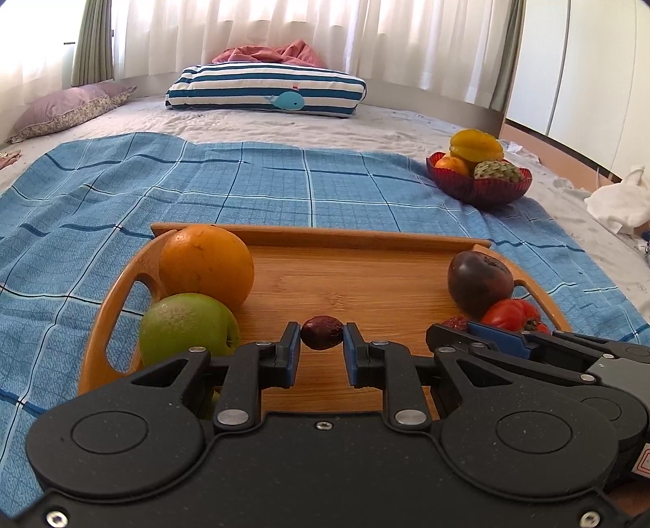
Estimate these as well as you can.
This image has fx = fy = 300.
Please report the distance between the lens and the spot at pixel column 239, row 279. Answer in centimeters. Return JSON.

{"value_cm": 18.7}

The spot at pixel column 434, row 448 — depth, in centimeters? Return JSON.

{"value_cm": 4.9}

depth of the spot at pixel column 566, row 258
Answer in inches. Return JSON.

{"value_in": 14.7}

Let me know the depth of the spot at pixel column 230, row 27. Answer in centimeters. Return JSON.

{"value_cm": 116.0}

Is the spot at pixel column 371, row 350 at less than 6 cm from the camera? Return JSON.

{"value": false}

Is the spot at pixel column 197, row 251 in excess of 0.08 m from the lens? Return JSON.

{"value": true}

